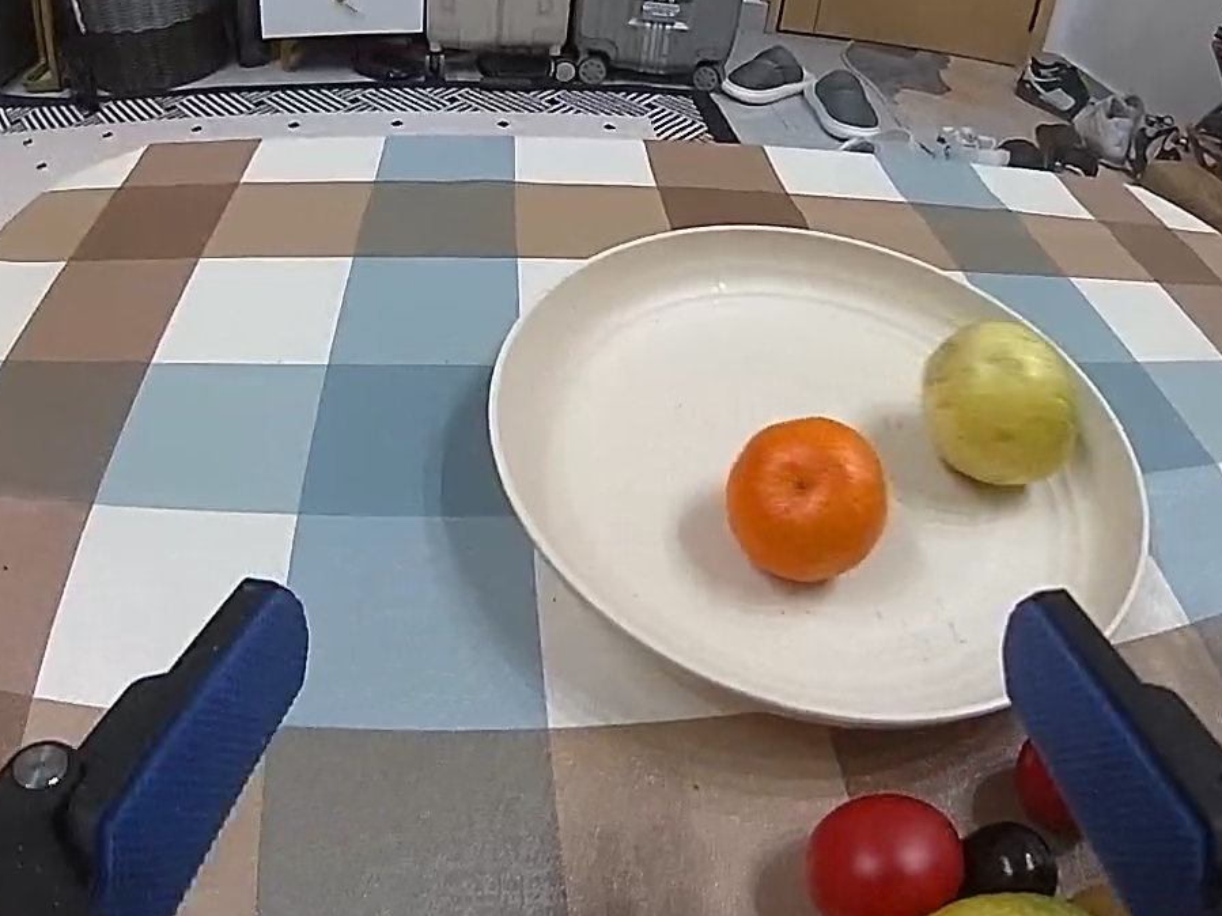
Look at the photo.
width check, the orange at pixel (808,484) vs 3 inches: is it wider
Reply YES or NO.
NO
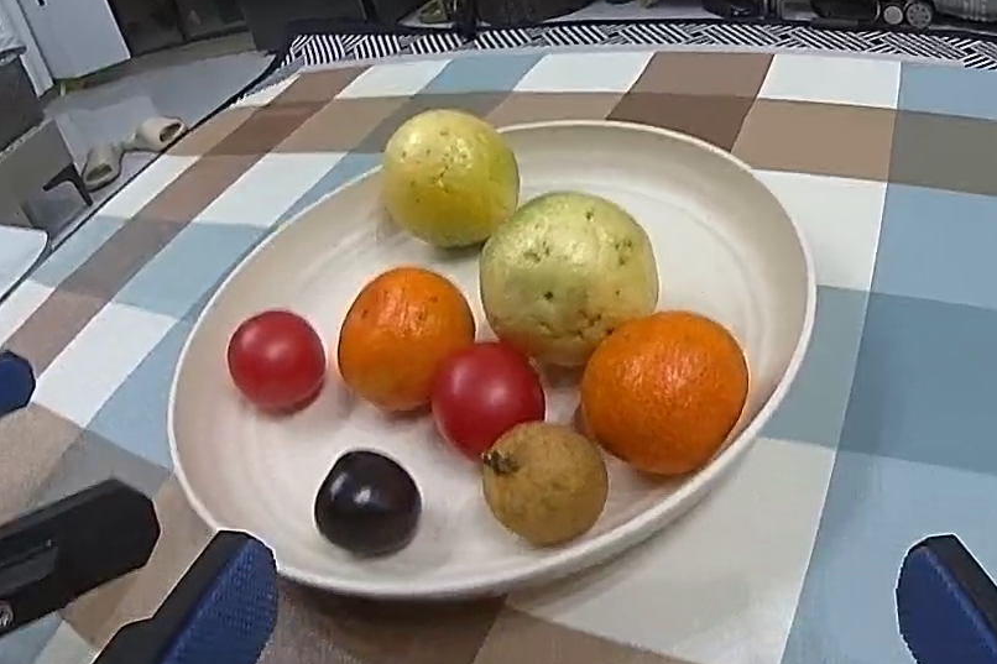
width check, the brownish round fruit at pixel (542,476) vs 3 inches: is it wider
Reply YES or NO.
NO
